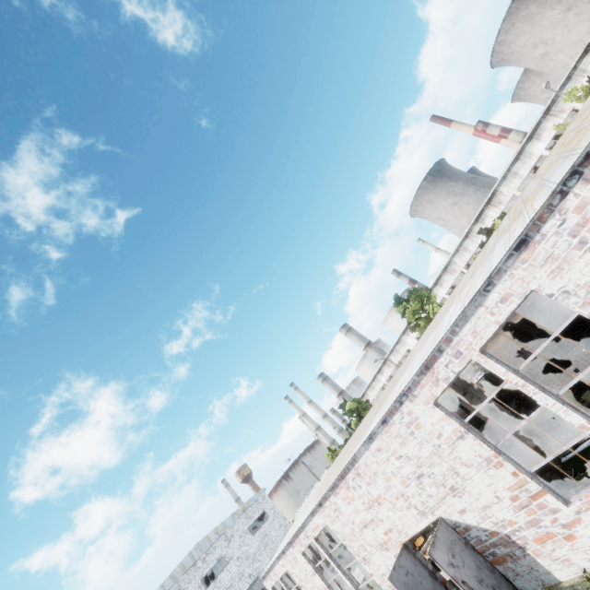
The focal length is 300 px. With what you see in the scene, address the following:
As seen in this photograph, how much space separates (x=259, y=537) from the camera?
35.0m

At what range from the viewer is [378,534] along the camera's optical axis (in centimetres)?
1032

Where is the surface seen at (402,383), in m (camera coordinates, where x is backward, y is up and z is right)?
(-8.84, -2.66, 3.22)

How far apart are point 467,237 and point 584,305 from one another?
34907 mm

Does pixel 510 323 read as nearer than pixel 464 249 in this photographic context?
Yes

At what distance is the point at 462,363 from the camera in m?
6.93

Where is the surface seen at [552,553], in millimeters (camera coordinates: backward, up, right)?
(-6754, -5920, 5899)

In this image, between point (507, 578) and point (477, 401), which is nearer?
point (507, 578)

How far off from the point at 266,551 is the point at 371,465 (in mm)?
34868

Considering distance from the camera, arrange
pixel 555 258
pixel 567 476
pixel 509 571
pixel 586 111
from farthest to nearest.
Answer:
pixel 567 476 → pixel 509 571 → pixel 586 111 → pixel 555 258

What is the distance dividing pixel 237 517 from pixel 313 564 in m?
27.2

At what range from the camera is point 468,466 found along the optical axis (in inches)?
295

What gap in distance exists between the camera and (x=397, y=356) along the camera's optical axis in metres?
46.1

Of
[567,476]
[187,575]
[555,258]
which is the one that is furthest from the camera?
[187,575]

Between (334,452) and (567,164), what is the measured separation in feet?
224

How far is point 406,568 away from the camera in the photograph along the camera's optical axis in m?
9.19

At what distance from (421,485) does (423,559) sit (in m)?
3.24

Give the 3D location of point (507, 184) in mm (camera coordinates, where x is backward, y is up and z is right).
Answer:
(-31922, 11921, 22994)

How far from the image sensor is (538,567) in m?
7.04

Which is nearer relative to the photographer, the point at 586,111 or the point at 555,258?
the point at 555,258

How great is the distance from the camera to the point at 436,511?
8492 mm

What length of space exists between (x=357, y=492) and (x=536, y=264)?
9327mm

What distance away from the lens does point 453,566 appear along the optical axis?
7535mm
